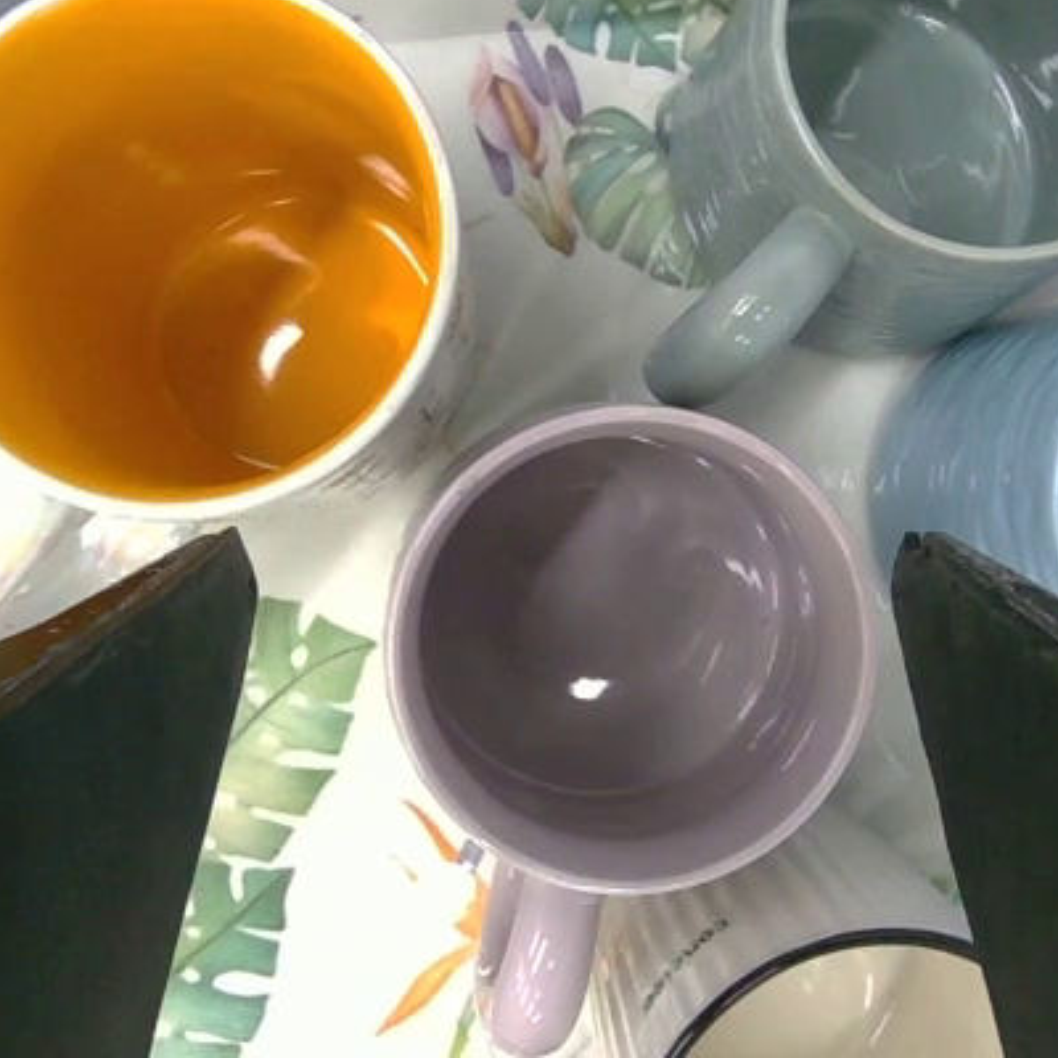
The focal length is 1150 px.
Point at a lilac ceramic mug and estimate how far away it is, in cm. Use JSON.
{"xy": [630, 646], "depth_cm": 29.4}
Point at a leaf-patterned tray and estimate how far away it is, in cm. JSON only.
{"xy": [543, 51], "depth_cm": 30.7}
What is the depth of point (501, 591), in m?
0.286
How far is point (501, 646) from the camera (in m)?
0.288
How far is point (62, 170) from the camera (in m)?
0.203
